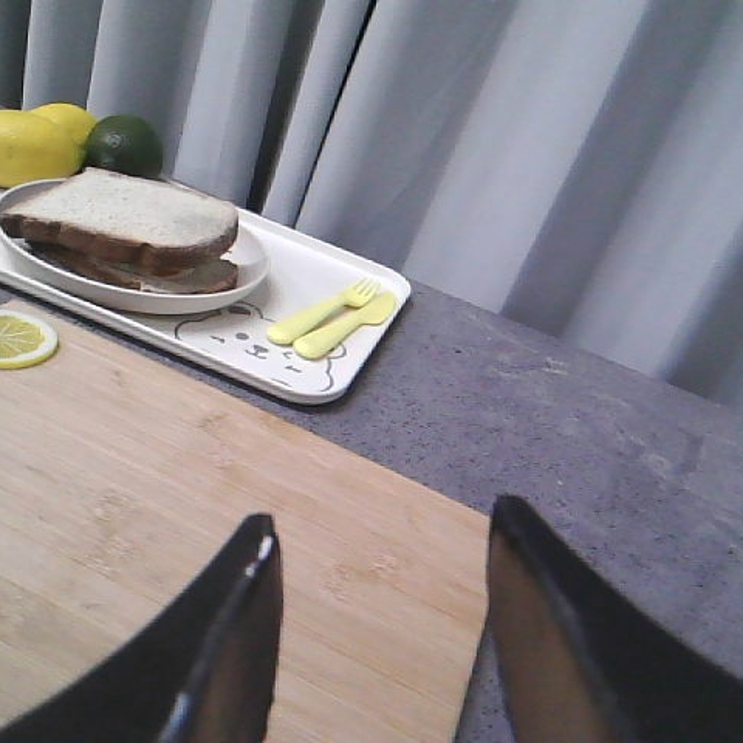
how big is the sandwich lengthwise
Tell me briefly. Roughly 146 mm at its longest.
